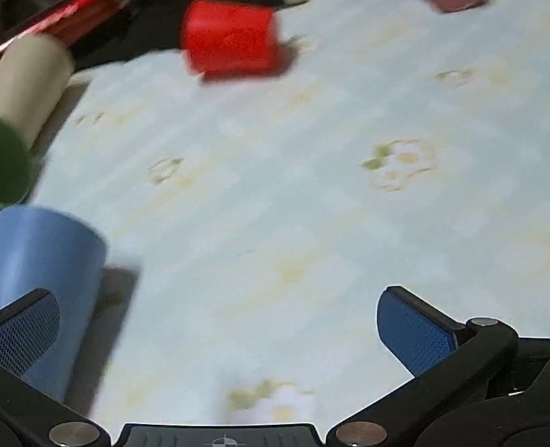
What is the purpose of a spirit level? A spirit level is used to check whether a surface is perfectly horizontal or vertical.
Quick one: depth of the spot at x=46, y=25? Roughly 408 millimetres.
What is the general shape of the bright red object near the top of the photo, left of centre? The bright red object is roughly cylindrical.
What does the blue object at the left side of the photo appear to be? The blue object appears to be a cup.
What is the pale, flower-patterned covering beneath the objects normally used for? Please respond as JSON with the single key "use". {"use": "covering and protecting a surface"}
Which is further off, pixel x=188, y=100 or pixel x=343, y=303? Pixel x=188, y=100.
